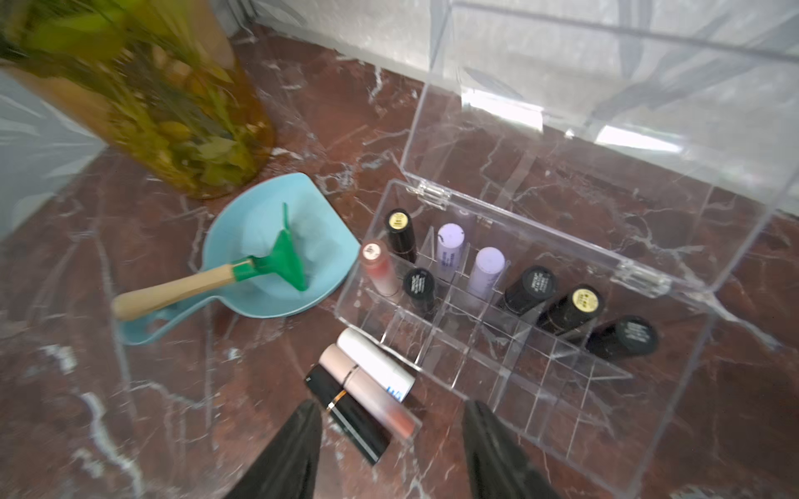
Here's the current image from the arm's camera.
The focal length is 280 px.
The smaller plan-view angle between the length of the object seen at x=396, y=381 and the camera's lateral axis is 36 deg.
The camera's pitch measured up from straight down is 25 deg.
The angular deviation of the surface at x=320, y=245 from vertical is 89 deg.
